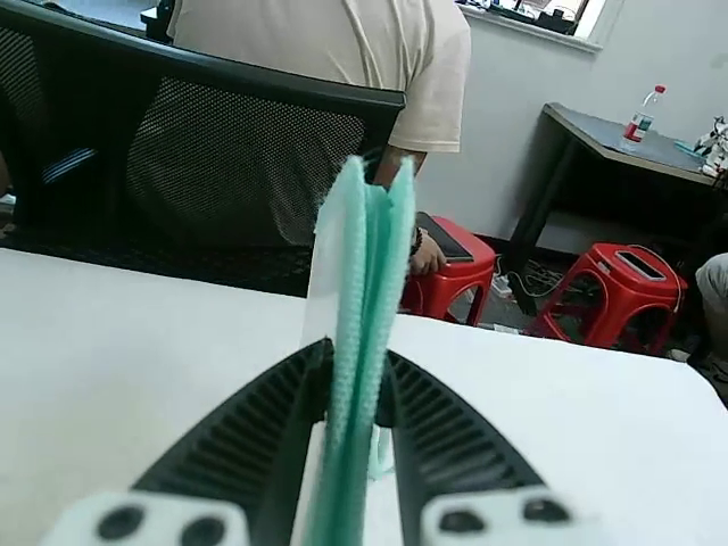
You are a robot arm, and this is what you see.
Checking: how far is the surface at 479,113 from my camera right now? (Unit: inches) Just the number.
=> 88.1
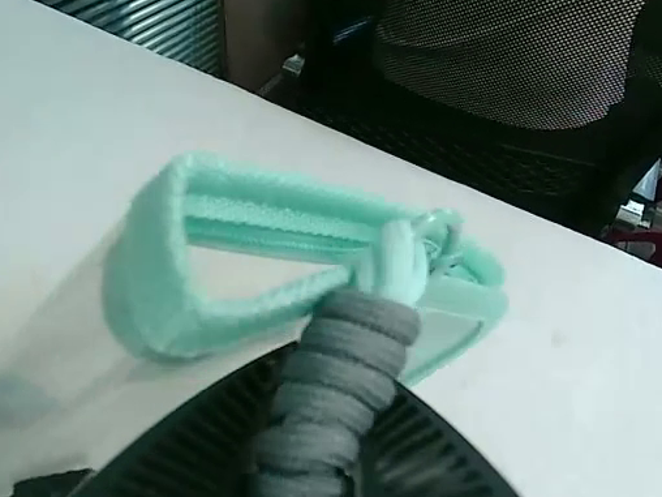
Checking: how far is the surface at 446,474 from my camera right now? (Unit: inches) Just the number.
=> 3.7
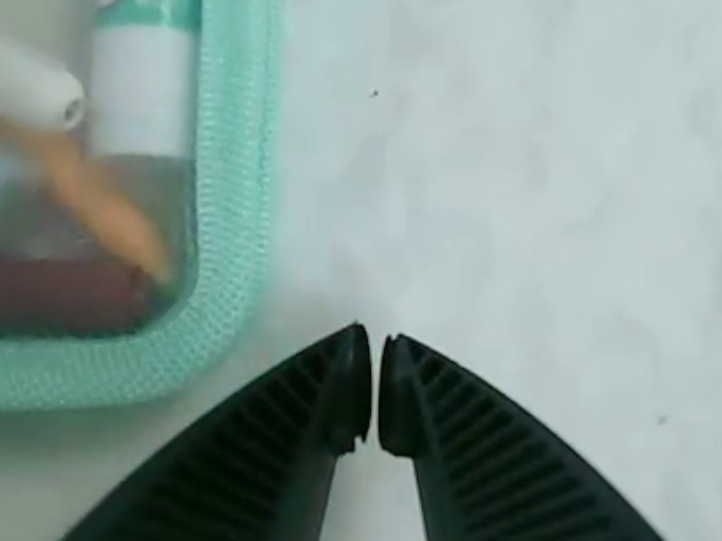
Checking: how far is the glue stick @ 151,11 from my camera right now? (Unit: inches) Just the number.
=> 5.2
